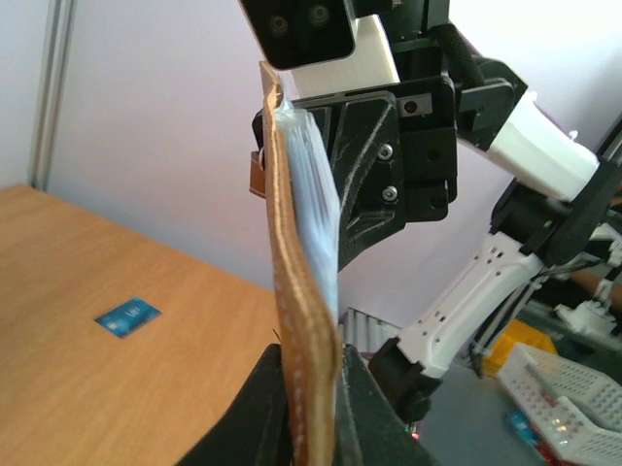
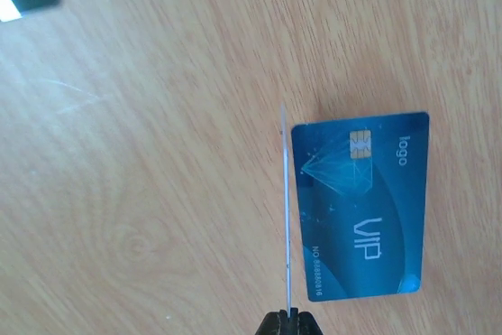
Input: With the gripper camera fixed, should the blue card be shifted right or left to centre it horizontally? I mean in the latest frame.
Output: left
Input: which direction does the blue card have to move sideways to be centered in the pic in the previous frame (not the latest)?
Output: right
